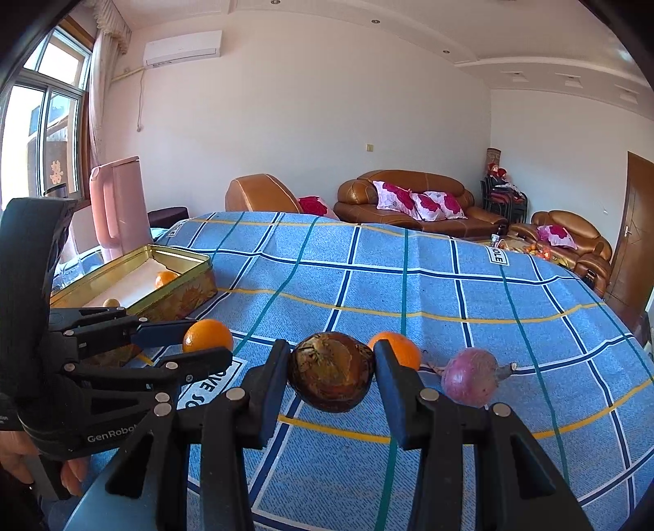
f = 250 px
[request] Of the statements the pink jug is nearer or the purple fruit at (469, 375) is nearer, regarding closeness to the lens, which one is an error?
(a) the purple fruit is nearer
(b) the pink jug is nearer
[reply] b
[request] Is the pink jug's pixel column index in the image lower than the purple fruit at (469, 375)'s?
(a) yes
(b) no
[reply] a
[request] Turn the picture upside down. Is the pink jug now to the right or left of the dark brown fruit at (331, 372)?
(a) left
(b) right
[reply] b
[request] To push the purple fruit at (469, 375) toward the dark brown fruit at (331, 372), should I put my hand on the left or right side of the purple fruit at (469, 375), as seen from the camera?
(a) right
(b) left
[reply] a
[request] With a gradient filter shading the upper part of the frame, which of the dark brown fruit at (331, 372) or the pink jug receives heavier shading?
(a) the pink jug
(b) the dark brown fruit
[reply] a
